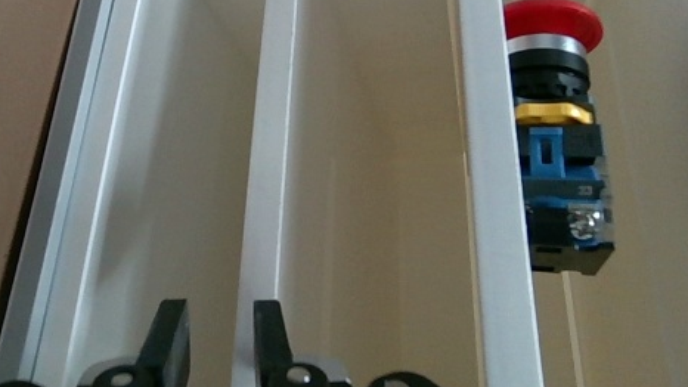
How far in the gripper's pointing direction does the red-capped button near <536, 15> lie beyond the fingertips (cm)? Round it. Leave out the unit.
Answer:
2
Give the lateral move that would center the gripper on the red-capped button near <536, 15>. Give it in cm. Round it. Leave out the unit. Use signs: + is left.
Answer:
-10
on the wrist cam picture how far up or down is the red-capped button near <536, 15> from where the fingers aim
Give it in cm. Round it. Leave out the unit. Positive means up.
Answer:
9
